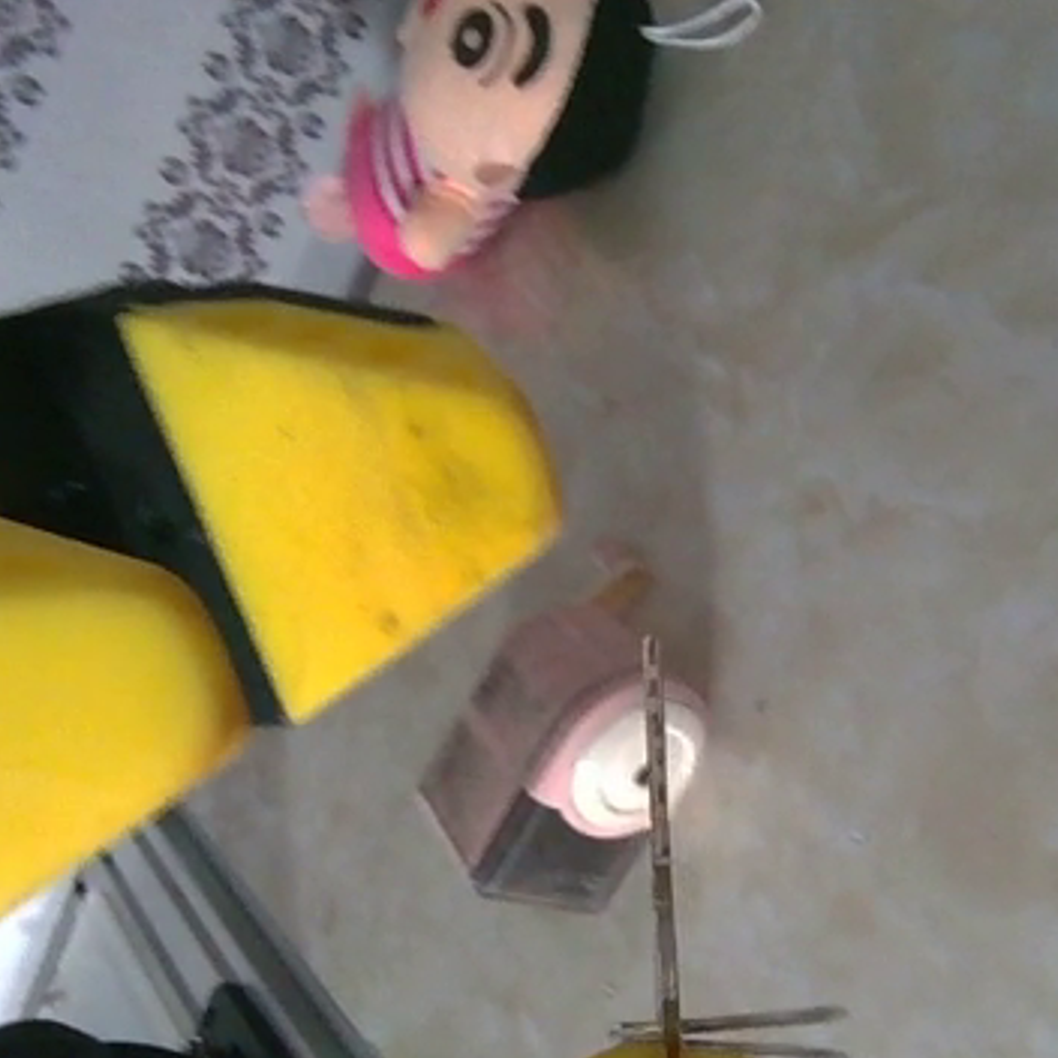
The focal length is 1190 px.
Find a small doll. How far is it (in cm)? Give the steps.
Pixel: (527, 37)
Edge pixels: (396, 44), (622, 164)
Size in the image = √((622 - 396)² + (164 - 44)²) = 256 px
Real size ≈ 10.4 cm
Distance = focal length · real size / size in the image = 1190 · 10.4 / 256 = 48.3 cm
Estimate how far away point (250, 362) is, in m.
0.12
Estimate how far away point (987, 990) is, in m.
0.30
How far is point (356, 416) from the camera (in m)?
0.13
